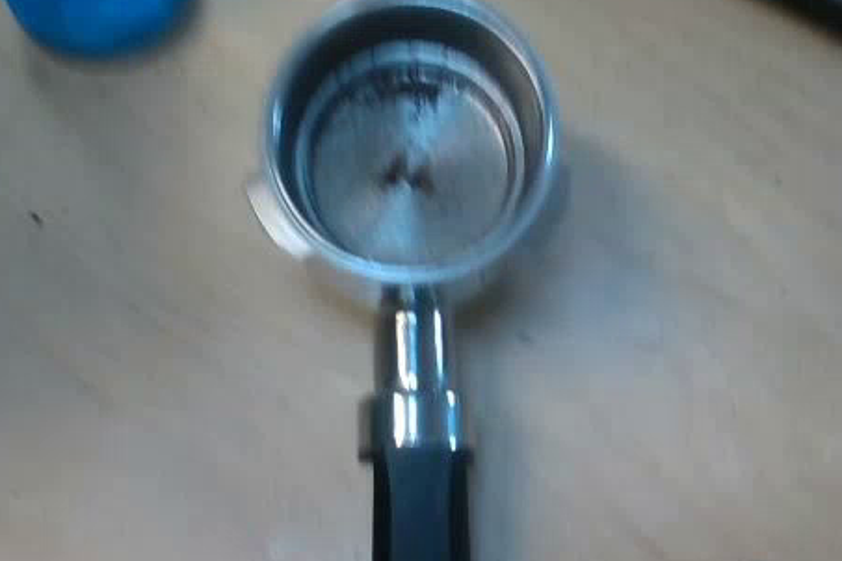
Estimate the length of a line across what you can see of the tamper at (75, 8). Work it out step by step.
Physical size ≈ 4.7 cm
Edge pixels: (10, 8), (192, 8)
Size in the image = 192 - 10 = 182 px
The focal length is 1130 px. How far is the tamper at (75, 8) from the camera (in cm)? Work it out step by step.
Depth = focal length · physical size / size in the image = 1130 · 4.7 / 182 = 29.2 cm
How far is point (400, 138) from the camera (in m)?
0.244
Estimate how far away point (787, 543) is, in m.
0.267
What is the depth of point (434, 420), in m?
0.242
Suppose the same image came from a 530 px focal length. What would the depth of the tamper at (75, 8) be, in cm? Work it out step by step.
Depth = focal length · physical size / size in the image = 530 · 4.7 / 182 = 13.7 cm
